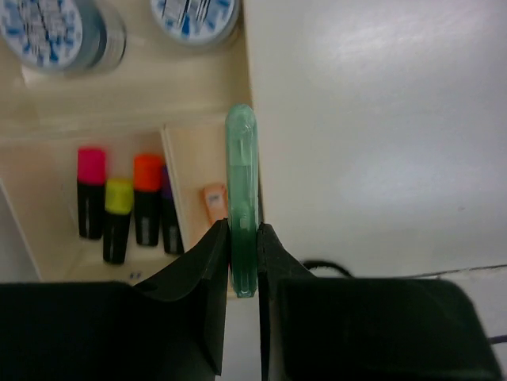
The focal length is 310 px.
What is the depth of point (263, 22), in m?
0.281
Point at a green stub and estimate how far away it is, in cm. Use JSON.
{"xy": [240, 122], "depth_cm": 11.8}
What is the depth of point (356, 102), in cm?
30.6
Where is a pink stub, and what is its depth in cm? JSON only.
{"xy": [90, 156], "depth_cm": 30.5}
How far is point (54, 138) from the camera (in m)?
0.251
